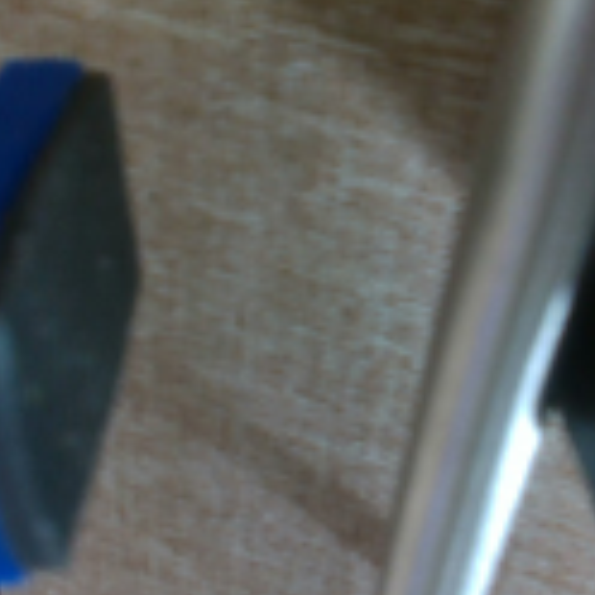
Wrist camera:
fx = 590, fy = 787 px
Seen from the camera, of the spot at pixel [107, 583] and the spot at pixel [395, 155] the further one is the spot at pixel [107, 583].
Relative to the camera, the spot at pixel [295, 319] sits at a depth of 98 millimeters.
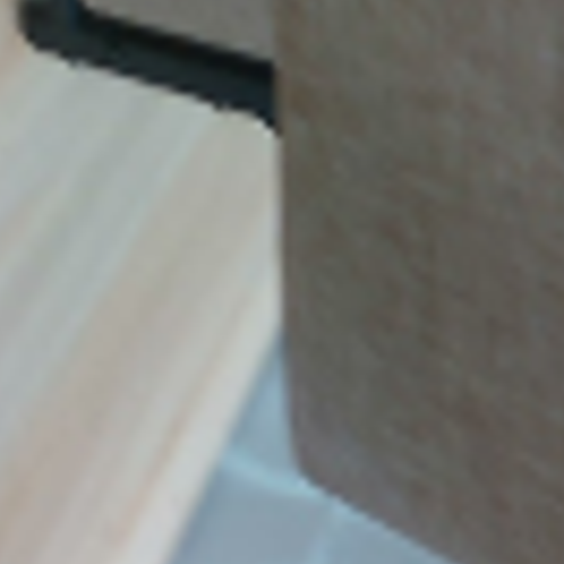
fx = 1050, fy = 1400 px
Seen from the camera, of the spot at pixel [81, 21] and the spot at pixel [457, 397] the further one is the spot at pixel [81, 21].
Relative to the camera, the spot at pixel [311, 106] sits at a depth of 239 millimeters.
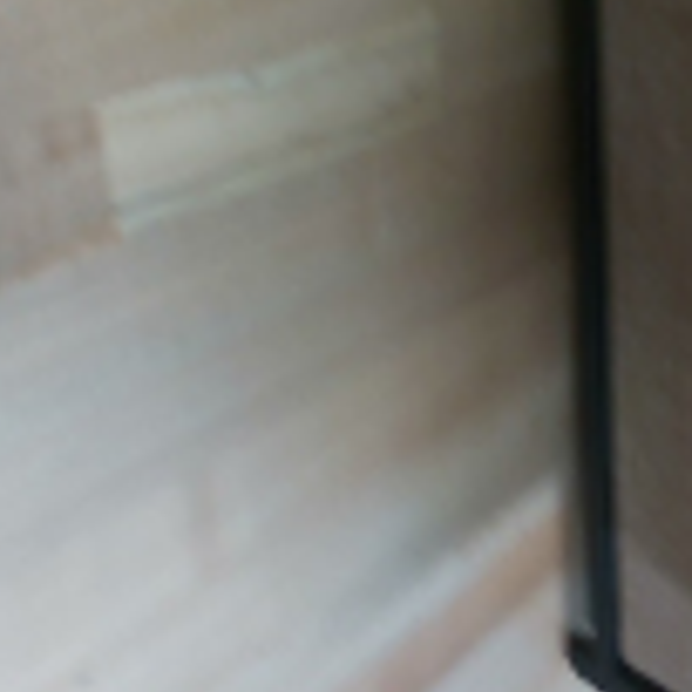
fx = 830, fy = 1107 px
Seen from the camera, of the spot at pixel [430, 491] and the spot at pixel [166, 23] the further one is the spot at pixel [430, 491].
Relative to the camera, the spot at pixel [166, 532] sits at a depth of 282 millimeters.
